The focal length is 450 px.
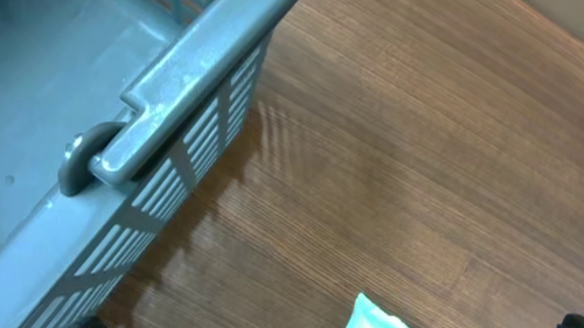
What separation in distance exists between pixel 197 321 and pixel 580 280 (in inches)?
14.20

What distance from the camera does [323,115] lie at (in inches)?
16.62

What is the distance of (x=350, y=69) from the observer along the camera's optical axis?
1.433ft

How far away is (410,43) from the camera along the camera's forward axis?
0.449m

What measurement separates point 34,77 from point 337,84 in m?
0.257

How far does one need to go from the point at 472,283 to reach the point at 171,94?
351 millimetres

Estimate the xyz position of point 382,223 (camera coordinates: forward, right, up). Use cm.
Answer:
(40.1, 8.3, -5.5)

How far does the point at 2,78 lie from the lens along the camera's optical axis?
38.0cm

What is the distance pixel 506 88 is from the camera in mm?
446

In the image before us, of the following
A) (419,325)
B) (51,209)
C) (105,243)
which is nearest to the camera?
(51,209)

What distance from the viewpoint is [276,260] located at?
1.266ft

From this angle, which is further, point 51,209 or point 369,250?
point 369,250

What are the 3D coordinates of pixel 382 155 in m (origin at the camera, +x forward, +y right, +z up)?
(0.417, 0.086, 0.008)

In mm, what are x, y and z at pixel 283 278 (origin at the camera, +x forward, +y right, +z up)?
(382, -6, -99)

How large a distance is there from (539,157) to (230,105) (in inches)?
13.01

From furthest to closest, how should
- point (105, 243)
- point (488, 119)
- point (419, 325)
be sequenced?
point (488, 119) → point (419, 325) → point (105, 243)

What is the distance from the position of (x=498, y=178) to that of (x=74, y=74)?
394 mm

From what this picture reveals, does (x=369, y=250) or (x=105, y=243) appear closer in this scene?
(x=105, y=243)

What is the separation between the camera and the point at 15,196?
361 millimetres

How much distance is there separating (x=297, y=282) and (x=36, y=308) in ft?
0.857

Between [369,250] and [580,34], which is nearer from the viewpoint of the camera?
[369,250]

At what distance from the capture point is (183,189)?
31.1 cm

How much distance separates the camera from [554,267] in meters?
0.404
